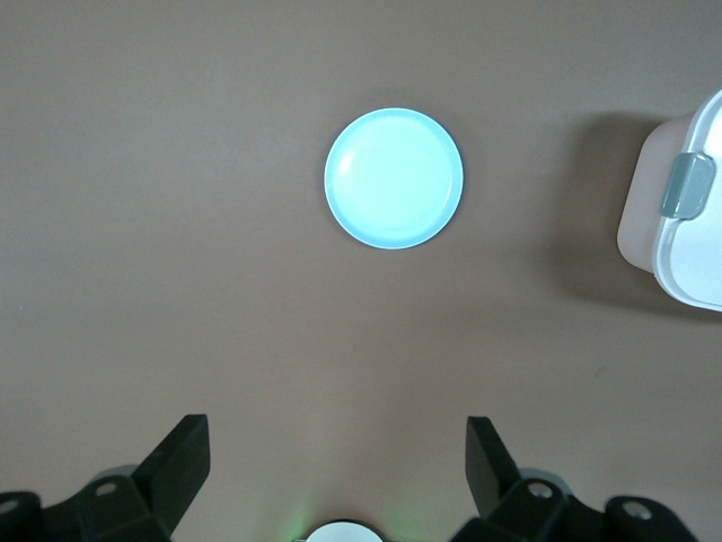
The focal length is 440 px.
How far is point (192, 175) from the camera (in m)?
0.617
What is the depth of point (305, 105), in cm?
59.1
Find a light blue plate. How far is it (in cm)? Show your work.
Location: (395, 172)
Opposite edges: (393, 108), (393, 248)
Span in the image = 248 − 108 = 140 px
Actual span ≈ 18.5 cm
Distance = focal length × actual span ÷ span in the image = 440 × 18.5 ÷ 140 = 58.1 cm
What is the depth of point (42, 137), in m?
0.617
